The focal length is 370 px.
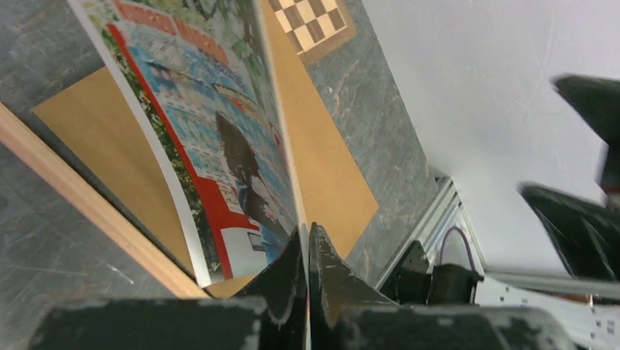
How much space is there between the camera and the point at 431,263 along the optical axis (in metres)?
0.756

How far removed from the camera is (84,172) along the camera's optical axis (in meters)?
0.346

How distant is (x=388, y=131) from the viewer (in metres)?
0.703

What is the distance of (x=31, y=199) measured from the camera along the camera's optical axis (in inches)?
12.94

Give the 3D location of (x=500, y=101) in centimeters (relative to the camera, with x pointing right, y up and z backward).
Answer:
(35.7, 13.9, -68.5)

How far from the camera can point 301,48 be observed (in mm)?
534

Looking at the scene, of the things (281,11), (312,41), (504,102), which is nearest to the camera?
(281,11)

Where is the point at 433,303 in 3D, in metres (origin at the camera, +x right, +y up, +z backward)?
(0.194, -0.203, -0.570)

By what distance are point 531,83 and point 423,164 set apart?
0.807ft

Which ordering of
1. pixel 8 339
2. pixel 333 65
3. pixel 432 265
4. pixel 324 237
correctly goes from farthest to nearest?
pixel 432 265
pixel 333 65
pixel 8 339
pixel 324 237

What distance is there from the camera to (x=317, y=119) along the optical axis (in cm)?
54.6

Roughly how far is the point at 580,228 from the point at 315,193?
1.191 ft

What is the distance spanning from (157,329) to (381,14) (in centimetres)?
77.5

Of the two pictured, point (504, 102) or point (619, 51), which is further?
point (504, 102)

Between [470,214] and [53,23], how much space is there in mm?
852

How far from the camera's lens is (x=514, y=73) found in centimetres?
64.4

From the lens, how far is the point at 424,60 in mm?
726

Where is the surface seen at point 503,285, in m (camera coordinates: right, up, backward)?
(0.293, -0.167, -0.544)

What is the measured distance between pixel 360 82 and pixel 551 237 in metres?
0.479

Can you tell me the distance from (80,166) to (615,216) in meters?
0.413

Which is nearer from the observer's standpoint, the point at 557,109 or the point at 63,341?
the point at 63,341

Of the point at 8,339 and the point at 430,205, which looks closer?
the point at 8,339

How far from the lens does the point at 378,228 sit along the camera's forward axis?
656 mm
